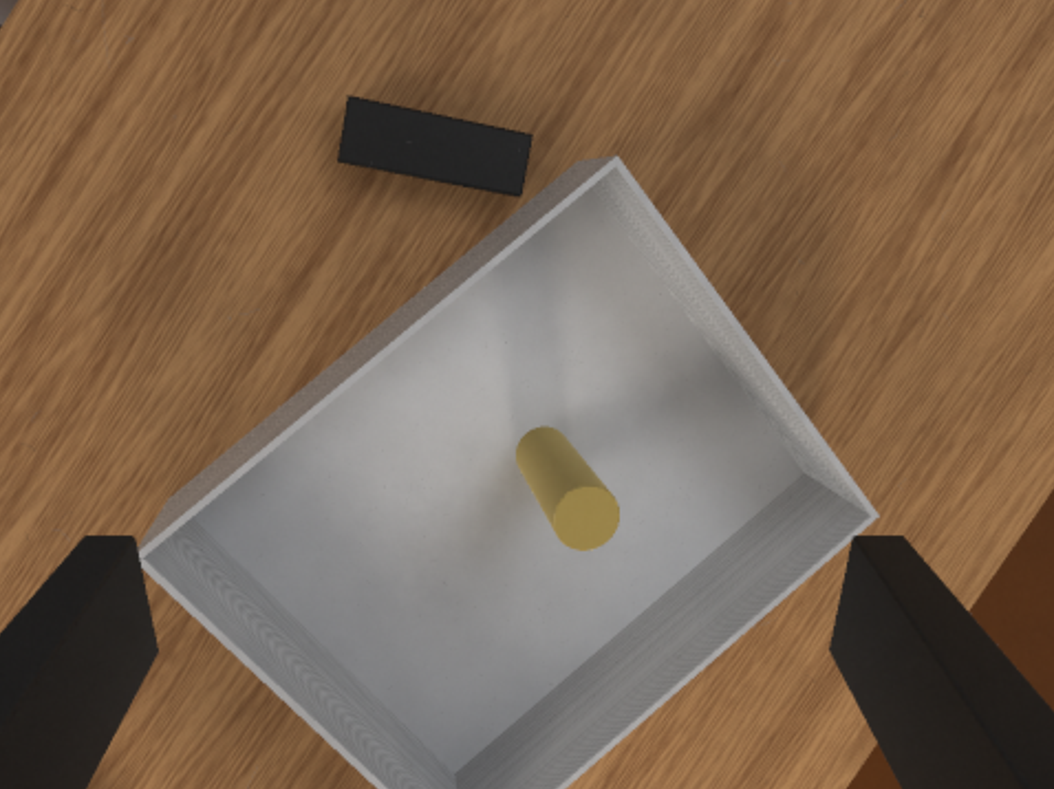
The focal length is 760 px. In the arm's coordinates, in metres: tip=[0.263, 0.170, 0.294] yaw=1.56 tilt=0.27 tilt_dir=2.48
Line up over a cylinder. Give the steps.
Cylinder: at (567, 490)
Going straight down, the gripper lands at: (411, 337)
Gap right in the picture: about 0.051 m
Gap up in the picture: about -0.044 m
Picture right, in the arm's axes = (cos(yaw), sin(yaw)) = (cos(1.56), sin(1.56)) = (0.011, 1.000)
Picture up, in the arm's axes = (-sin(yaw), cos(yaw)) = (-1.000, 0.011)
Move = gap right * picture right + gap up * picture up = 0.051 * (0.011, 1.000) + (-0.044) * (-1.000, 0.011) = (0.045, 0.051) m
New position = tip + move = (0.263, 0.170) + (0.045, 0.051) = (0.308, 0.221) m
Length of the move = sqrt(0.045^2 + 0.051^2) = 0.068 m
Lined up to begin with (within 0.02 m)? 0.068 >= 0.02, so no
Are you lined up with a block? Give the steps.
Block: at (433, 146)
Going straight down, the gripper lands at: (411, 337)
Gap right in the picture: about 0.009 m
Gap up in the picture: about 0.081 m
Picture right, in the arm's axes = (cos(yaw), sin(yaw)) = (cos(1.56), sin(1.56)) = (0.011, 1.000)
Picture up, in the arm's axes = (-sin(yaw), cos(yaw)) = (-1.000, 0.011)
Move = gap right * picture right + gap up * picture up = 0.009 * (0.011, 1.000) + 0.081 * (-1.000, 0.011) = (-0.081, 0.010) m
New position = tip + move = (0.263, 0.170) + (-0.081, 0.010) = (0.182, 0.180) m
Length of the move = sqrt((-0.081)^2 + 0.010^2) = 0.082 m
Lined up (within 0.02 m)? 0.082 >= 0.02, so no
